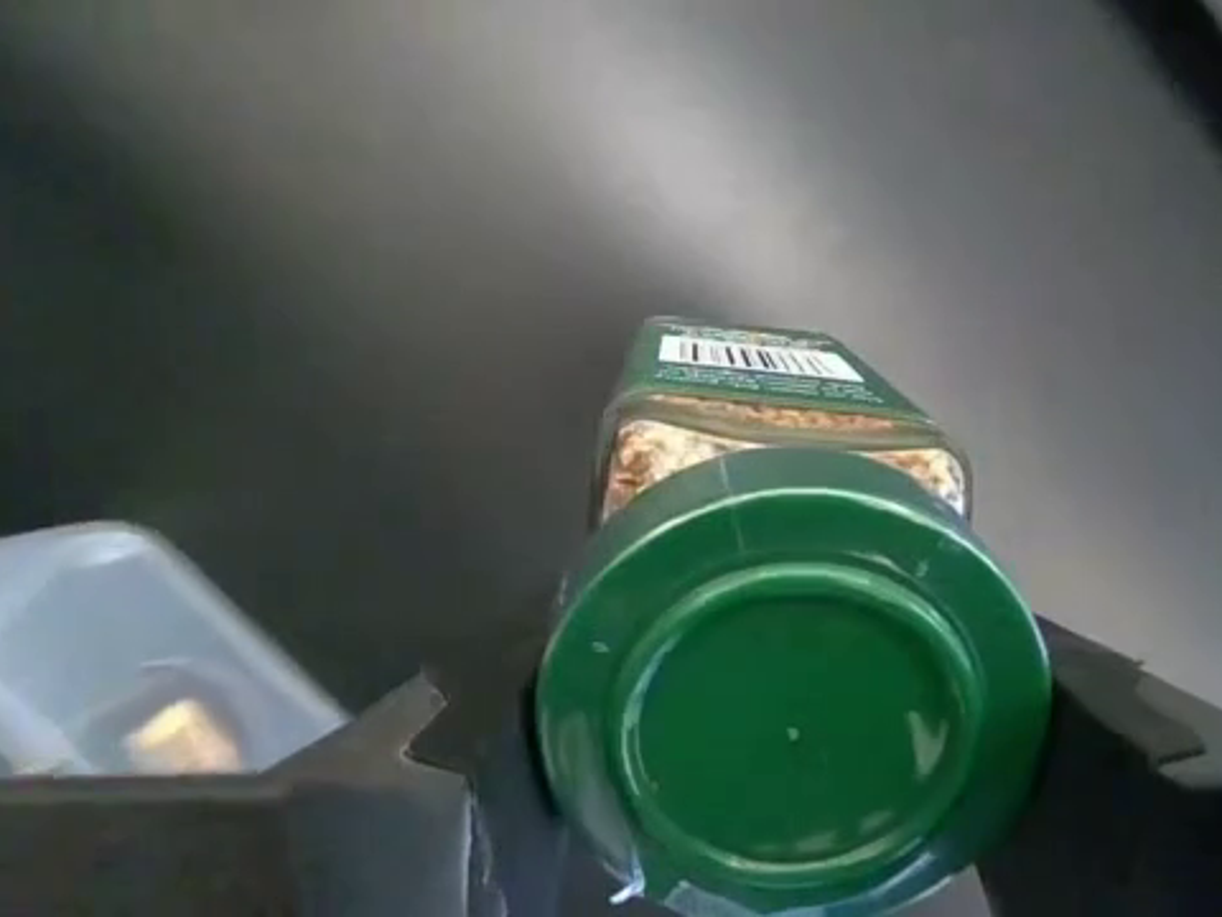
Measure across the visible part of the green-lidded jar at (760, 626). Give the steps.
True span ~ 4.4 cm
Edges: (572, 577), (1050, 702)
Span in the image = sqrt((1050 - 572)**2 + (702 - 577)**2) = 494 px
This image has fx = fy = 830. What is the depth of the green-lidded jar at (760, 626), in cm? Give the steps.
Distance from the camera = focal length * true span / span in the image = 830 * 4.4 / 494 = 7.4 cm
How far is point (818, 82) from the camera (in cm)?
21.8
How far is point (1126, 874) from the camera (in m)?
0.063
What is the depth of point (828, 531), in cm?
7.1
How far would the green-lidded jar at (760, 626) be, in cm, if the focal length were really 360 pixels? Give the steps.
Distance from the camera = focal length * true span / span in the image = 360 * 4.4 / 494 = 3.2 cm
